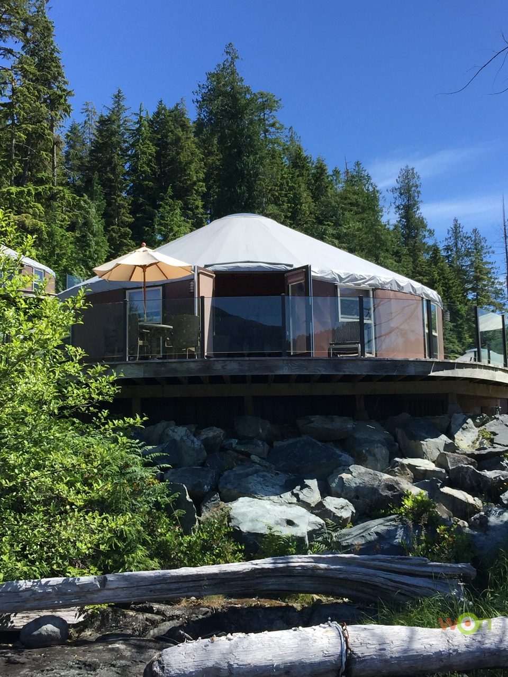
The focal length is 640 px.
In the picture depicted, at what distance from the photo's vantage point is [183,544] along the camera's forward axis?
23.7 feet

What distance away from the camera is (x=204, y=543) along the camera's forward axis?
7.23 metres

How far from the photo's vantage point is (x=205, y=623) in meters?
6.21

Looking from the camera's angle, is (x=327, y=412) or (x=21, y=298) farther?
(x=327, y=412)

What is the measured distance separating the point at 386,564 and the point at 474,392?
6608 mm

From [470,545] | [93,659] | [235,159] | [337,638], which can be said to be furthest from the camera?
[235,159]

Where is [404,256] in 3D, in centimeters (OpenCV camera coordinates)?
(948, -515, 4003)

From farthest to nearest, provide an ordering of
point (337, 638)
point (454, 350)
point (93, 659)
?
1. point (454, 350)
2. point (93, 659)
3. point (337, 638)

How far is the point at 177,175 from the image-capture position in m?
36.0

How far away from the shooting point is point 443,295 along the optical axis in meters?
37.4

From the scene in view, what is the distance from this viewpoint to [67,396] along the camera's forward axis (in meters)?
6.19

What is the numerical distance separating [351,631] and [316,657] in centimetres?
32

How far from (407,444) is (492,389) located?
4057mm

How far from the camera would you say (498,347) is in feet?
40.2

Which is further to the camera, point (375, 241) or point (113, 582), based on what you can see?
point (375, 241)

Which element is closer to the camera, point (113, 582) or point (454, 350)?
point (113, 582)

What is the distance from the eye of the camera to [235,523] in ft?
24.6

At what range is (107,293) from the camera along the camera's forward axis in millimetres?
12688

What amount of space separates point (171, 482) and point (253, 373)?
1.92m

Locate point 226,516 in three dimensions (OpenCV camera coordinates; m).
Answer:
(-0.33, 2.13, 7.60)

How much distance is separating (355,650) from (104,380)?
10.8 ft

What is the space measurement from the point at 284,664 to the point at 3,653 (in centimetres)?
271

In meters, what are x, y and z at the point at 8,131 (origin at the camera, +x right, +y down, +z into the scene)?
(-9.66, -8.14, 24.98)
